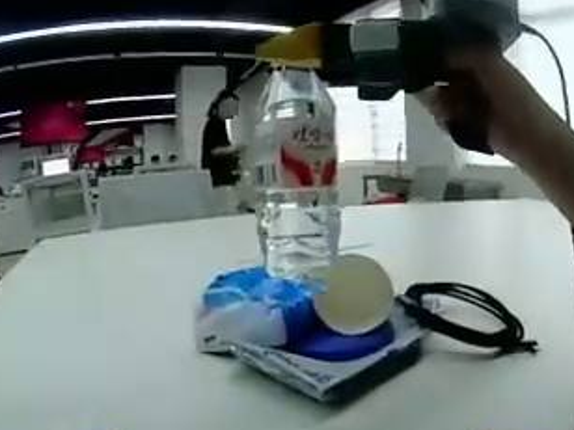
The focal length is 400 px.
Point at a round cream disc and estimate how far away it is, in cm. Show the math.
Location: (356, 291)
Edge pixels: (327, 322), (381, 268)
Size in pixels = √((381 − 327)² + (322 − 268)²) = 76 px
Actual size ≈ 6.8 cm
Distance from the camera = focal length × actual size ÷ size in pixels = 400 × 6.8 ÷ 76 = 35.8 cm
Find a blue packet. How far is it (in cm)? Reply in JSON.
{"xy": [259, 309], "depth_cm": 32.0}
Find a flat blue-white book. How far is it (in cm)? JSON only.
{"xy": [325, 365], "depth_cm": 29.6}
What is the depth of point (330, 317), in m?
0.352
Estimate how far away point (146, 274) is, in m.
0.627
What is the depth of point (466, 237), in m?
0.859
